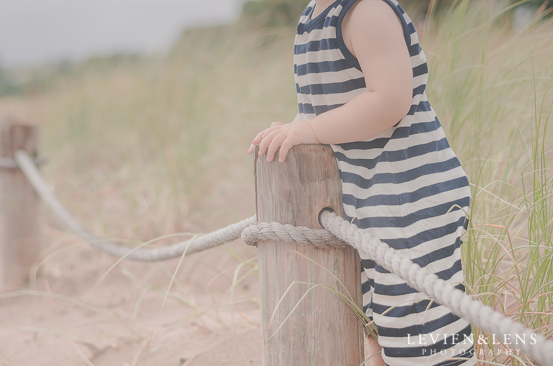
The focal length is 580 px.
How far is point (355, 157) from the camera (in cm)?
89.4
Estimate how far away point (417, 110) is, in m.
0.912
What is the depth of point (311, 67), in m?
0.918
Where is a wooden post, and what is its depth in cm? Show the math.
Location: (304, 265)
Edge pixels: (294, 146), (315, 365)
Span in pixels = sqrt((315 - 294)**2 + (365 - 146)**2) = 220 px
Physical span ~ 33.7 cm
Depth = focal length * physical span / span in pixels = 580 * 33.7 / 220 = 88.8 cm
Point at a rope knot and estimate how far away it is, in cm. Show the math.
Location: (290, 235)
Edge pixels: (242, 232), (349, 245)
Span in pixels = sqrt((349 - 242)**2 + (245 - 232)**2) = 108 px
Physical span ~ 16.2 cm
Depth = focal length * physical span / span in pixels = 580 * 16.2 / 108 = 87.0 cm
